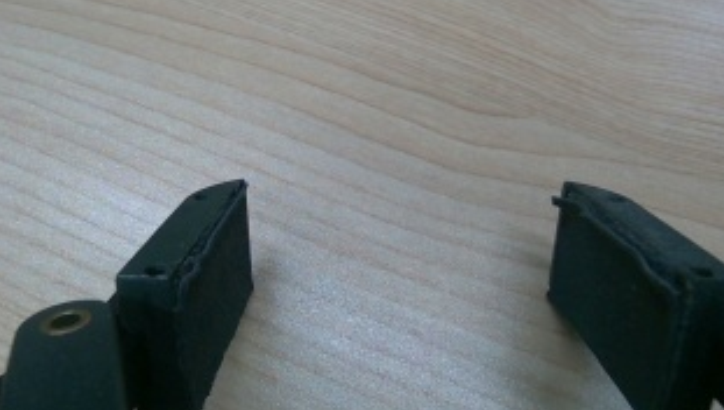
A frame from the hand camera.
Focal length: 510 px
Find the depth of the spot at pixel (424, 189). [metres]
0.117 metres

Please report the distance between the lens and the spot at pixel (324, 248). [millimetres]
111 millimetres

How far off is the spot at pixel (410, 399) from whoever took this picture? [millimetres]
96 millimetres

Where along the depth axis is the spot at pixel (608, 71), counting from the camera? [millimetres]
134 millimetres

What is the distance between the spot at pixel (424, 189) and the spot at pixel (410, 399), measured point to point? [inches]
1.8 inches

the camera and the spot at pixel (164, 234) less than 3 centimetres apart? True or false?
false

